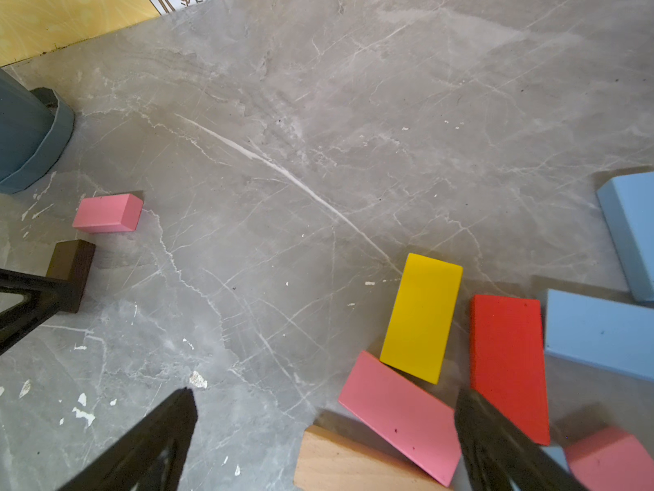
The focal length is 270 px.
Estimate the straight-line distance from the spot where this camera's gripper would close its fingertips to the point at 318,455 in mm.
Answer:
71

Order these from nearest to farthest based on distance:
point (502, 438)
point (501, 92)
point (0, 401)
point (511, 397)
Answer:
point (502, 438) → point (511, 397) → point (501, 92) → point (0, 401)

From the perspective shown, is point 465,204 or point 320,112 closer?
point 465,204

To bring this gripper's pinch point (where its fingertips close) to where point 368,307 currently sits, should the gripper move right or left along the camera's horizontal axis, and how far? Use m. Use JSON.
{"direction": "right", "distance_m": 0.028}

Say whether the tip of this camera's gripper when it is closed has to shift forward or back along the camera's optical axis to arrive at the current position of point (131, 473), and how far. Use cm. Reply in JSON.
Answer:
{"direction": "back", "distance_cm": 3.0}

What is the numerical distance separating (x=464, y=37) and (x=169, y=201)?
0.285m

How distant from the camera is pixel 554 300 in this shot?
0.463 ft

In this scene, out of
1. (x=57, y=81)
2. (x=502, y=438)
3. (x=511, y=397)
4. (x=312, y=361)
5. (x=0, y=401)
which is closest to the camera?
(x=502, y=438)

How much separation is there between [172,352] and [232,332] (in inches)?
1.97

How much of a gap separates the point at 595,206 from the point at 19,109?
1.666 ft

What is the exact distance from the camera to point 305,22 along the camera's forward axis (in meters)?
0.291

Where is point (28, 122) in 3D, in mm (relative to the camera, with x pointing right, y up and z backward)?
(-324, 124, -291)

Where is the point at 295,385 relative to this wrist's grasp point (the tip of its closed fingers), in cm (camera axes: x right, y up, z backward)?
(-1.8, -3.1, -7.8)

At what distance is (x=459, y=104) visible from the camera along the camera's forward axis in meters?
0.209

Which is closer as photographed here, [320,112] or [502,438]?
[502,438]

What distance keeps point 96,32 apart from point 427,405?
61.7 centimetres

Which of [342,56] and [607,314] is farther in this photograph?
[342,56]

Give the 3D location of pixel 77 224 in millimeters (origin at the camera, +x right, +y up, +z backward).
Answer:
(-234, 18, -251)

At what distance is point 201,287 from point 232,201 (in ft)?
0.232

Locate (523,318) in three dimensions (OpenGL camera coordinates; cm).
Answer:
(9.8, -3.4, -14.2)

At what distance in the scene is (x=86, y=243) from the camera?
0.245 metres

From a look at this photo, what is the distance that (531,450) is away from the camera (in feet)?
0.228

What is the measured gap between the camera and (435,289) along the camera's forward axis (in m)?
0.157

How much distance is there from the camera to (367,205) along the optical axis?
201 millimetres

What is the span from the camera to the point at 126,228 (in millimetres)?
243

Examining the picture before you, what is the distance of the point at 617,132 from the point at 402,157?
12.7 centimetres

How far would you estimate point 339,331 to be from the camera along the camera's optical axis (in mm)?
177
